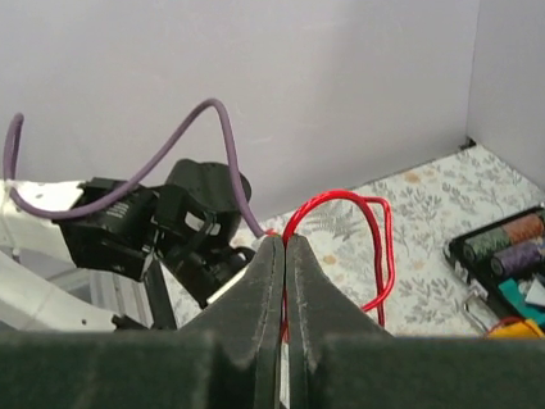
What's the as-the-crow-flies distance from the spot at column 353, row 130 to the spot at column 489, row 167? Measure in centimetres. 28.8cm.
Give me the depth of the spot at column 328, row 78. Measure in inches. 35.5in.
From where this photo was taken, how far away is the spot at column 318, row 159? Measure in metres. 0.999m.
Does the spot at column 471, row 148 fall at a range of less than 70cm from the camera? No.
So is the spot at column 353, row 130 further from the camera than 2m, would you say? No.
